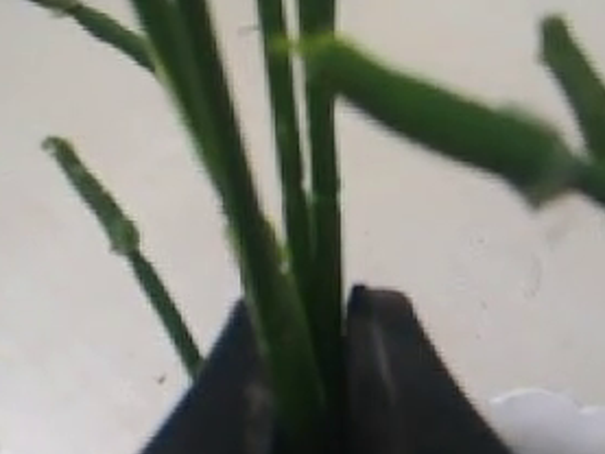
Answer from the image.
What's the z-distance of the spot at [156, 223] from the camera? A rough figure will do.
33 cm
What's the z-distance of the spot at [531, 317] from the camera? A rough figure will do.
27 cm
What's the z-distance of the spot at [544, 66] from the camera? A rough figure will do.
33 cm
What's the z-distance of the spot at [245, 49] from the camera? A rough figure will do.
39 cm
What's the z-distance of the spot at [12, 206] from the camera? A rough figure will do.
35 cm
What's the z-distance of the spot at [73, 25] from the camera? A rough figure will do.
43 cm
